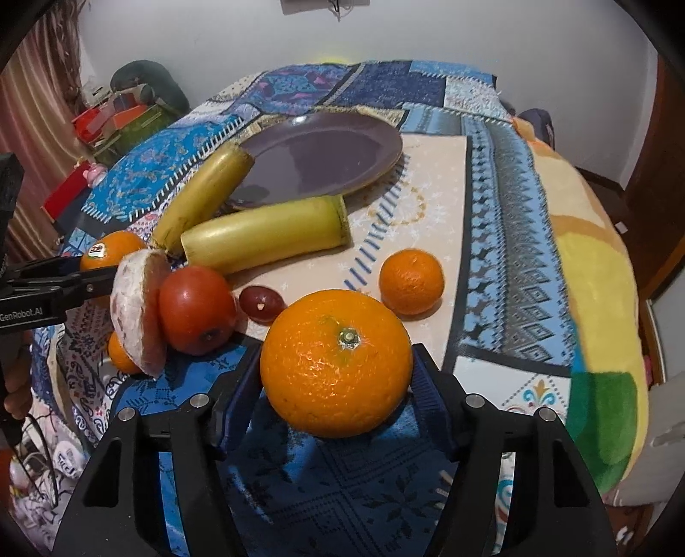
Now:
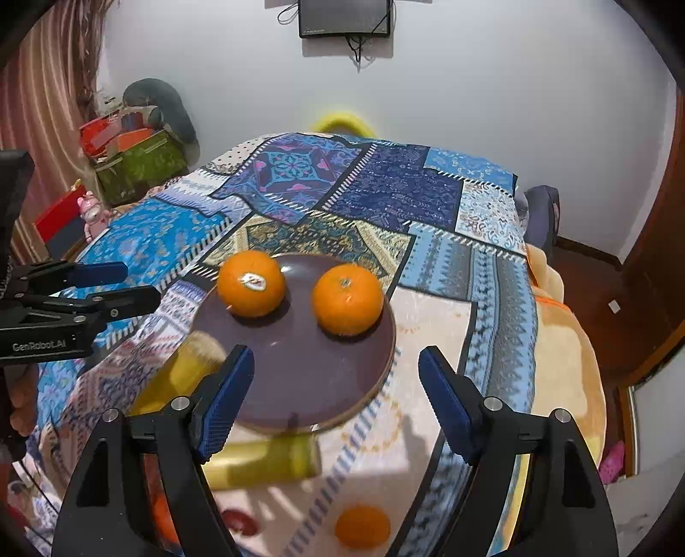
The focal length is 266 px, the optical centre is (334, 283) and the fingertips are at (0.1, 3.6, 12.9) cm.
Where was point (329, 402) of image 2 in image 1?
[351, 184]
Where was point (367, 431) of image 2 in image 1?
[393, 209]
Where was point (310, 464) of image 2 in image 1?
[341, 222]
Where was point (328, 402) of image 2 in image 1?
[350, 184]
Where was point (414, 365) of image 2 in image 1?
[425, 164]
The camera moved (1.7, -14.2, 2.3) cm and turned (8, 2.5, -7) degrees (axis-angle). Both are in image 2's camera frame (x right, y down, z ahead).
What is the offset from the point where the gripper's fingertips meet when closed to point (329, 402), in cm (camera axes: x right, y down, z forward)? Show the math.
Same point in image 1: (351, 184)
Lens distortion: too large to triangulate
Estimated depth ≈ 19.1 cm
Right of the camera ≈ -0.4 cm
Down from the camera ≈ 9.2 cm
Offset = (right, down, depth) - fingertips = (-0.4, 9.2, 19.1) - (0.1, 3.6, 12.9) = (-0.5, 5.6, 6.2) cm
Between the fingers? no
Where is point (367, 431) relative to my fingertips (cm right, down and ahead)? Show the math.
Same point in image 1: (393, 209)
Lens distortion: too large to triangulate
Estimated depth ≈ 18.6 cm
Right of the camera ≈ 2.6 cm
Down from the camera ≈ 11.7 cm
Offset = (right, down, depth) - fingertips = (2.6, 11.7, 18.6) - (0.1, 3.6, 12.9) = (2.5, 8.1, 5.7) cm
Between the fingers? no
